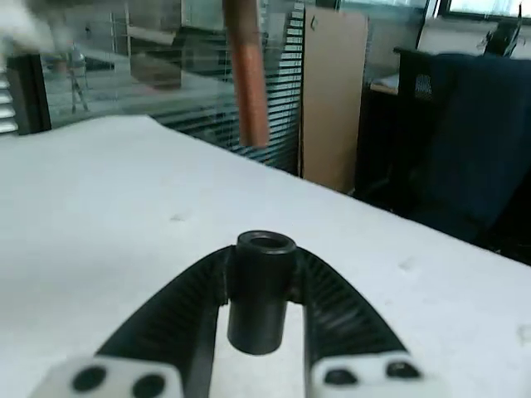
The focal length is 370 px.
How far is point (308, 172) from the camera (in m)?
1.38
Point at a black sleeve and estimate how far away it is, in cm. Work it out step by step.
Location: (261, 286)
Edges: (264, 230), (264, 354)
Apparent size = 354 - 230 = 124 px
Actual size: about 4.2 cm
Depth = focal length * actual size / apparent size = 370 * 4.2 / 124 = 12.5 cm
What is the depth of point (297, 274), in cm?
12.1
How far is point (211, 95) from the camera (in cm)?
102.7
